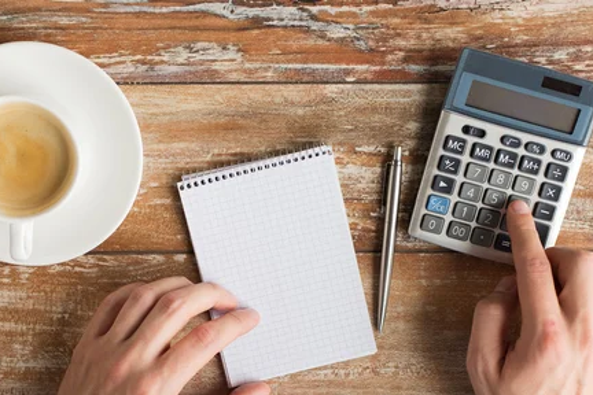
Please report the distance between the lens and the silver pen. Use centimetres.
77.5 cm
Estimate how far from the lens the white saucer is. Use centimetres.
74.7 cm
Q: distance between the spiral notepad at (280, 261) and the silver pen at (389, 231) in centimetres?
8.1 cm
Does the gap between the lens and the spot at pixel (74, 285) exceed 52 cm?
yes
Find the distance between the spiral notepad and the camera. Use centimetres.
78.5 cm
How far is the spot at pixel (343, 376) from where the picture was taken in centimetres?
79.6 cm
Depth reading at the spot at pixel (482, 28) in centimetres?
77.1 cm
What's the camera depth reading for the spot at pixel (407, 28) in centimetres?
77.0 cm
